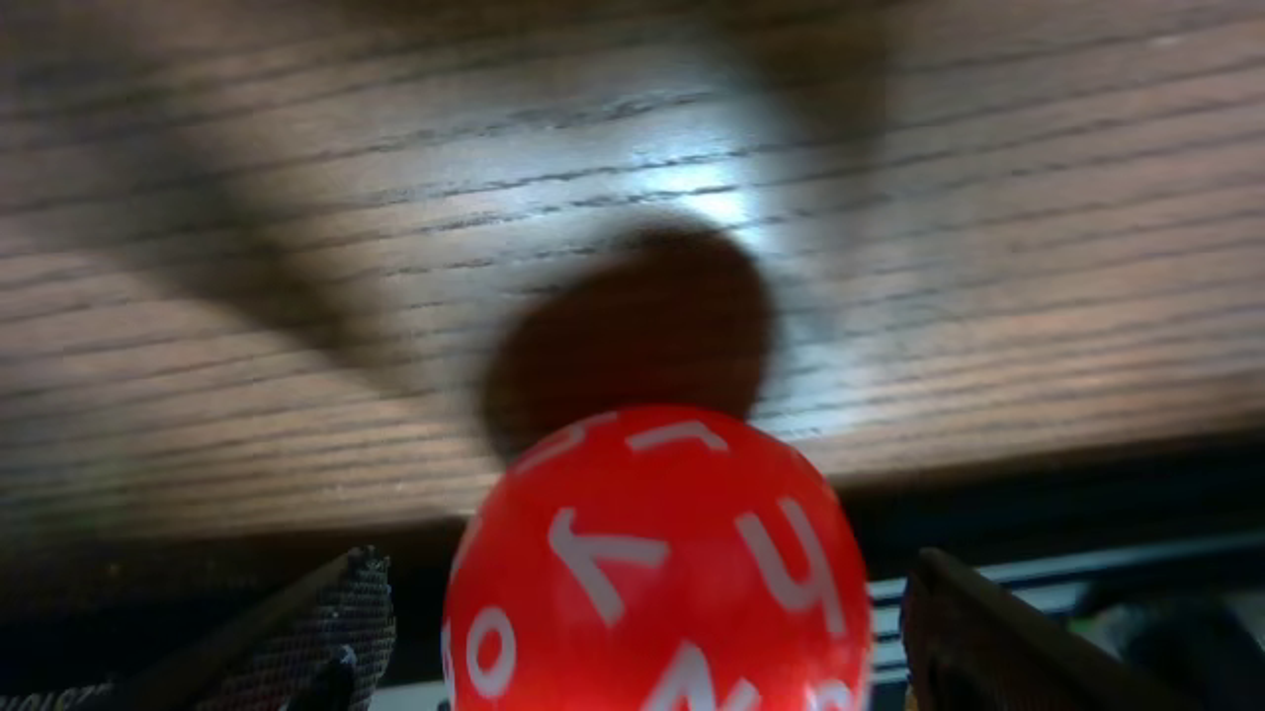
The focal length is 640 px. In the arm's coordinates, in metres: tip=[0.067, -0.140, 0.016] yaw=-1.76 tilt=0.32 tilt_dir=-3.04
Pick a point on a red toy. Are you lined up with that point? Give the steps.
Red toy: at (657, 589)
Where the gripper would land: (618, 428)
Gap right in the picture ≈ 0.002 m
Gap up in the picture ≈ 0.019 m, after correcting for the viewing angle (in raw pixels, the point is below the landing spot)
Picture right, in the arm's axes = (cos(yaw), sin(yaw)) = (cos(-1.76), sin(-1.76)) = (-0.188, -0.982)
Picture up, in the arm's axes = (-sin(yaw), cos(yaw)) = (0.982, -0.188)
Move = gap right · picture right + gap up · picture up = 0.002 · (-0.188, -0.982) + 0.019 · (0.982, -0.188) = (0.018, -0.006) m
Goal = tip + move = (0.067, -0.140) + (0.018, -0.006) = (0.085, -0.146) m
Distance to move = √(0.018² + (-0.006)²) = 0.019 m
Lined up (within 0.02 m)? 0.019 < 0.02, so yes
